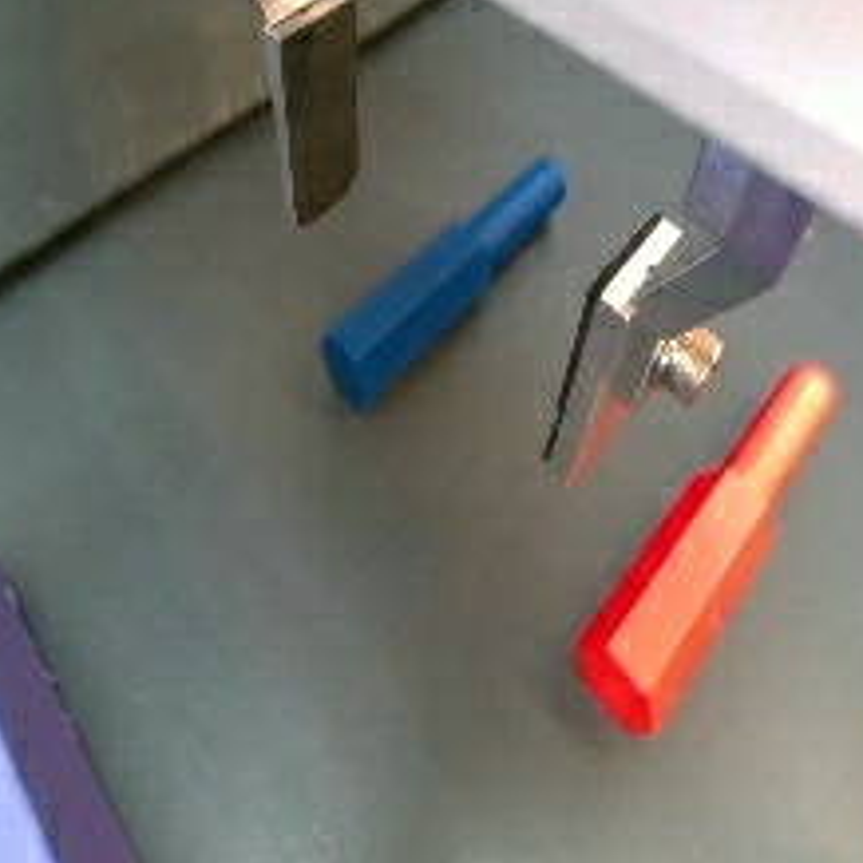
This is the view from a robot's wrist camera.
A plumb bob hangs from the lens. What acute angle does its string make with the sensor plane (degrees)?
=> 56
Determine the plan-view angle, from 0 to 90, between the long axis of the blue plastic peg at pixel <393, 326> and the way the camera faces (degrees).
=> 43
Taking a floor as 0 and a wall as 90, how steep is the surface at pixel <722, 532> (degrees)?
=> 2
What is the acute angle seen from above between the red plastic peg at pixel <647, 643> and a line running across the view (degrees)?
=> 45
